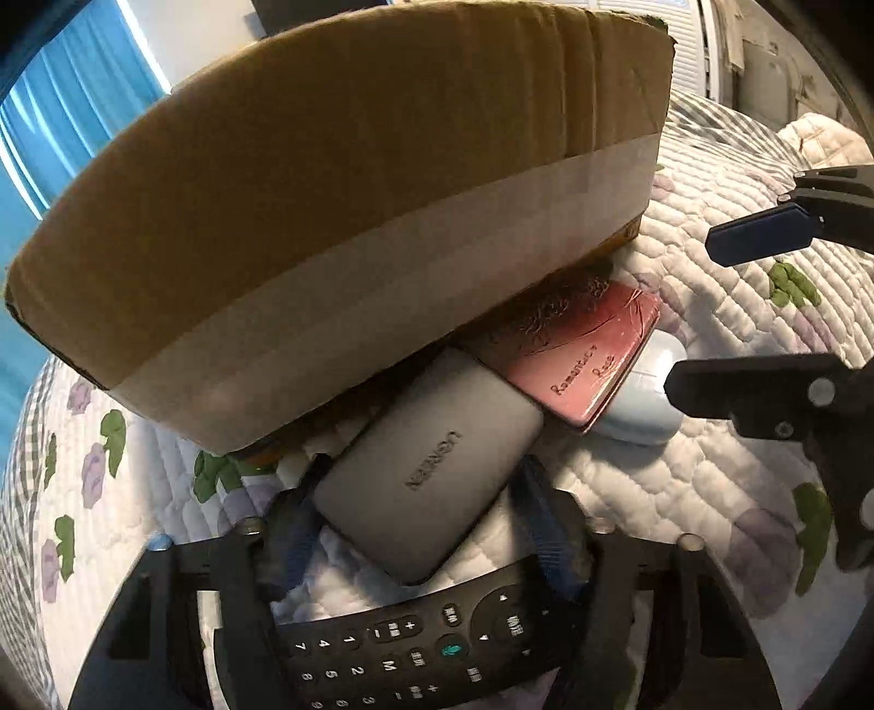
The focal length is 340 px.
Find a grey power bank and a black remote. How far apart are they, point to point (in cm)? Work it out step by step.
Grey power bank: pixel (417, 479), depth ≈ 9.3 cm
Black remote: pixel (480, 637), depth ≈ 8.7 cm
Gap in the image plane ≈ 6.3 cm
Depth gap = 9.3 - 8.7 = 0.6 cm
Distance = sqrt(gap in the image plane^2 + depth gap^2) = sqrt(6.3^2 + 0.6^2) = 6.3 cm
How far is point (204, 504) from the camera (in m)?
0.129
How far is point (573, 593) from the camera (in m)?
0.063
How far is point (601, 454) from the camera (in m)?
0.113
